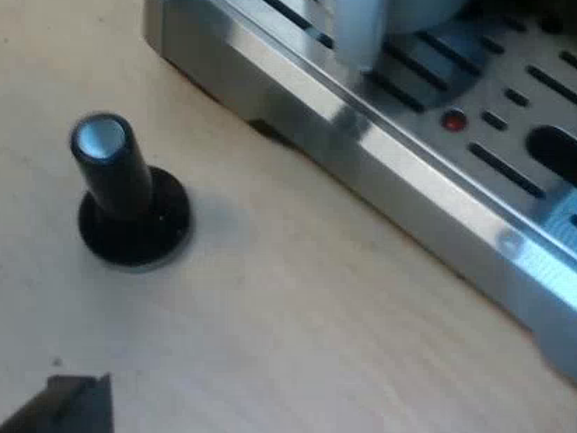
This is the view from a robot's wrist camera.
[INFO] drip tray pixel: (331, 145)
